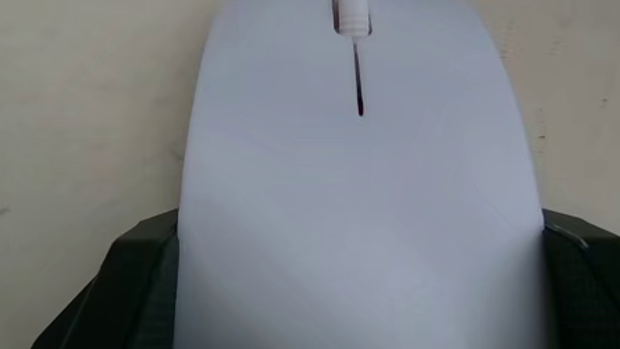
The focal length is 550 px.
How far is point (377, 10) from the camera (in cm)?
11.6
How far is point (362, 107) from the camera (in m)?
0.09
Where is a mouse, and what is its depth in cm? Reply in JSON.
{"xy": [366, 344], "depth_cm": 7.1}
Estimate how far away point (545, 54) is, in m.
0.13
